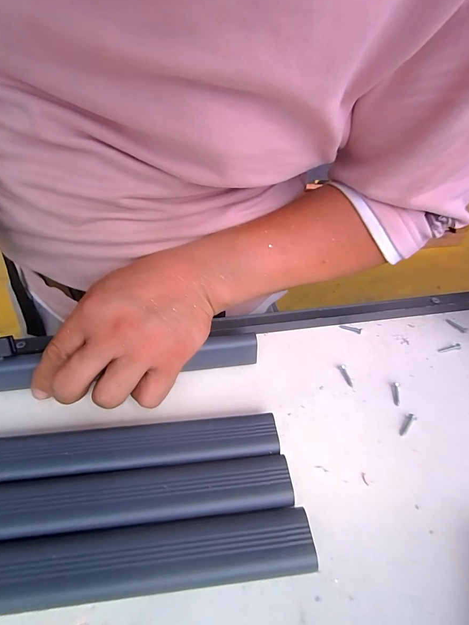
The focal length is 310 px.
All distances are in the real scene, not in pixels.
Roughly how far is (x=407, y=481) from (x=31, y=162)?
0.322 metres

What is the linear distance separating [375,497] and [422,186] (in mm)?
206

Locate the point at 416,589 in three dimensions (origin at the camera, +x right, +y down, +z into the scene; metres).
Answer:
(0.092, 0.140, 0.159)

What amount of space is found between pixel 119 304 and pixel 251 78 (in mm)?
145

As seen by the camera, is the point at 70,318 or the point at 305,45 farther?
the point at 70,318

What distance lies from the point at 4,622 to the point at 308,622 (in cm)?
14.4

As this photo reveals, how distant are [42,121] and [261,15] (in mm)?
142

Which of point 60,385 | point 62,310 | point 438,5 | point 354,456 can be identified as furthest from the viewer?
point 62,310

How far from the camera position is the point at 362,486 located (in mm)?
195

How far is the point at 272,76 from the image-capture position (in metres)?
0.153

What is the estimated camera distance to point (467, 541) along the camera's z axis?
175mm

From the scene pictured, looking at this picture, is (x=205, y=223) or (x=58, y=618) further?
(x=205, y=223)

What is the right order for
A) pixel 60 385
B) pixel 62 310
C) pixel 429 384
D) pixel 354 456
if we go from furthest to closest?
pixel 62 310, pixel 429 384, pixel 354 456, pixel 60 385

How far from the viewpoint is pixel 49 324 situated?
0.442m

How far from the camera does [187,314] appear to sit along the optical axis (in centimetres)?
22.3

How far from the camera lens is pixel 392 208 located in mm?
239

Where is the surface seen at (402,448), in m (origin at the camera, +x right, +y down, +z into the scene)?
(0.114, 0.093, 0.215)

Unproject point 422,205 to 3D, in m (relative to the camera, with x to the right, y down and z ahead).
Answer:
(0.136, -0.077, 0.231)

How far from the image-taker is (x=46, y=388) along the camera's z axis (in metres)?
0.214

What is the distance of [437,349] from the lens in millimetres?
281

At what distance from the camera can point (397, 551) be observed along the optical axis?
17.2cm

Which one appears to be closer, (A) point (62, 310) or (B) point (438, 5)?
(B) point (438, 5)

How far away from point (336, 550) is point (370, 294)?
1826mm
